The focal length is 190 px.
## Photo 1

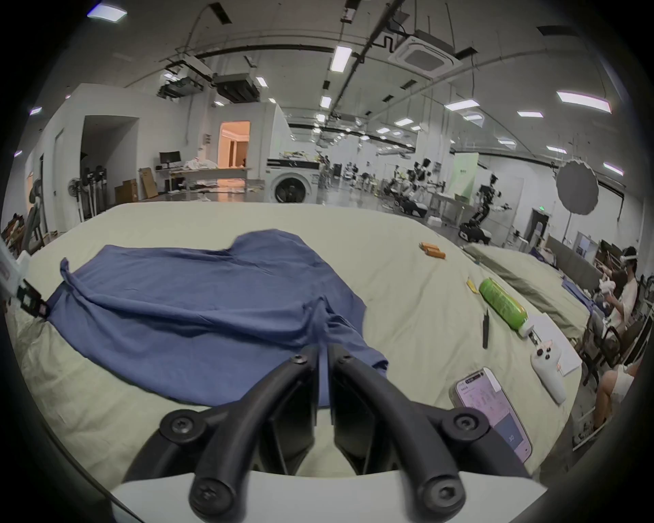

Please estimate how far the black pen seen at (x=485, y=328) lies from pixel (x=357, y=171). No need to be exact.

7882 millimetres

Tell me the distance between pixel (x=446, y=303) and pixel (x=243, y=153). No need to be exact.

7860 millimetres

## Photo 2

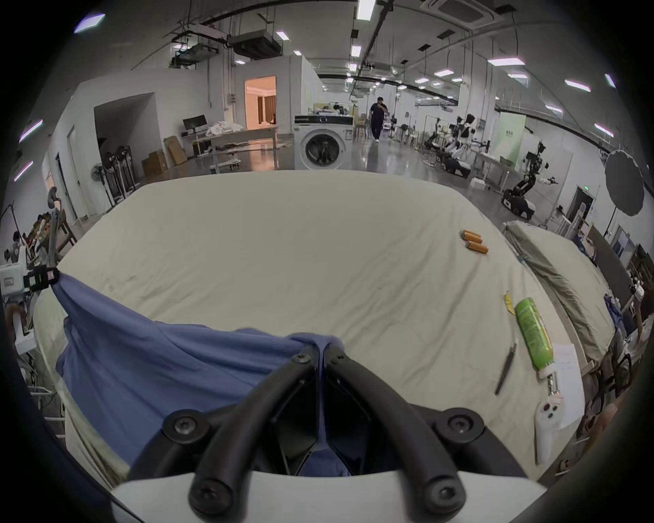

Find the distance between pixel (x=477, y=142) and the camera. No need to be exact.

3004 millimetres

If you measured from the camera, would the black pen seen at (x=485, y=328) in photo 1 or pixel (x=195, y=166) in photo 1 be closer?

the black pen seen at (x=485, y=328) in photo 1

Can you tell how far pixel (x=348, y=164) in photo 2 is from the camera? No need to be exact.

1883 millimetres

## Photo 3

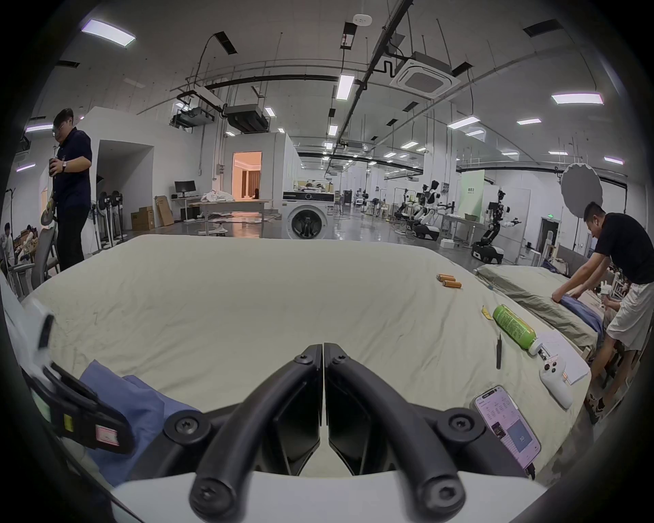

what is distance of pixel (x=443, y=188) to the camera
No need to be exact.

6001 millimetres

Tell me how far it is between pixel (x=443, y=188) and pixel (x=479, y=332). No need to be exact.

7471 millimetres

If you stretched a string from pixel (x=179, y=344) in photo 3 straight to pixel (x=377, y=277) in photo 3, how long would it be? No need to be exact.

588 millimetres

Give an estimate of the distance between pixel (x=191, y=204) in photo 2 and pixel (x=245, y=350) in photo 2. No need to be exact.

693 millimetres

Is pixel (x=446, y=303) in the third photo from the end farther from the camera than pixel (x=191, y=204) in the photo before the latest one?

no

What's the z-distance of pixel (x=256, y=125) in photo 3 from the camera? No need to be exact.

5176 millimetres

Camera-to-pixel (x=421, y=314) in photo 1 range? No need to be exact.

308 millimetres

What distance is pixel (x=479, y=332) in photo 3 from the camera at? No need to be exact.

353 millimetres

